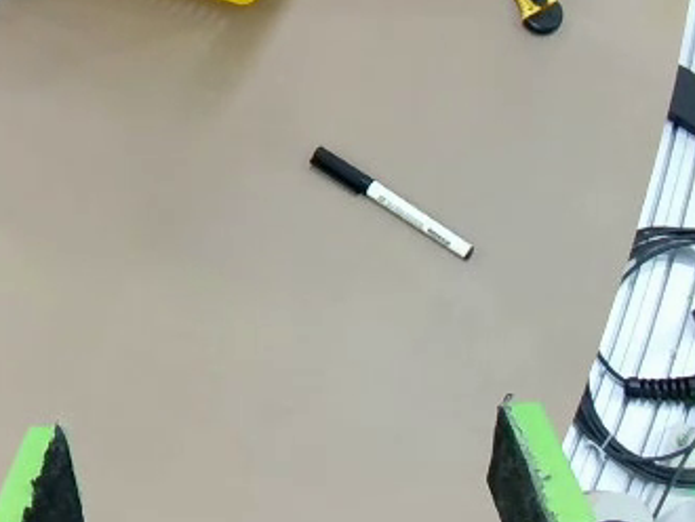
**how far is the surface at (x=388, y=129) from the surface at (x=399, y=131) in real life
Roughly is fine.**
8 millimetres

**how far away is the slotted mounting plate at (x=683, y=255) from the camera in this shot
A. 402 millimetres
B. 676 millimetres**
B

**Tell me how far into the scene the surface at (x=388, y=129) sits, measured from the camera.
A. 1658 millimetres
B. 975 millimetres
C. 573 millimetres
D. 2818 millimetres**
C

**How far off is the surface at (x=319, y=222) from whoever took this picture?
A. 552 millimetres
B. 1084 millimetres**
A

**what depth is the surface at (x=118, y=388) at
A. 771 millimetres
B. 1144 millimetres
C. 520 millimetres**
C

